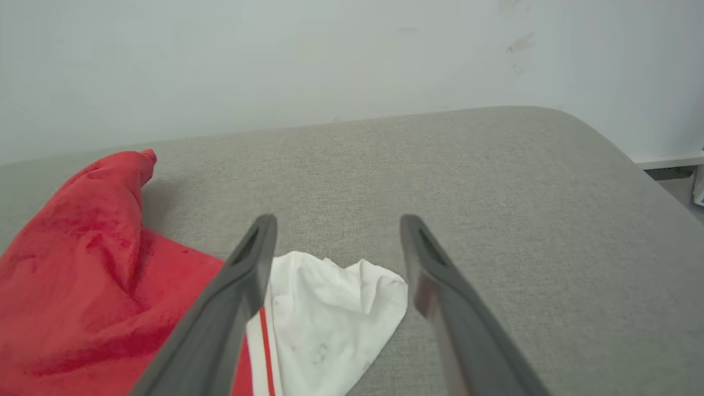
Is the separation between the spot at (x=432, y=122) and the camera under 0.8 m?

yep

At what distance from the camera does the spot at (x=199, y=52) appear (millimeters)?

563 mm

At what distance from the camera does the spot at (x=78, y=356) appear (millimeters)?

198 mm

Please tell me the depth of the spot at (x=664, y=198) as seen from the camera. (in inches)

11.7 in

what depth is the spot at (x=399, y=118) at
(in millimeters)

455 mm

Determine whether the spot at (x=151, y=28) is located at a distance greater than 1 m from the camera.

nope

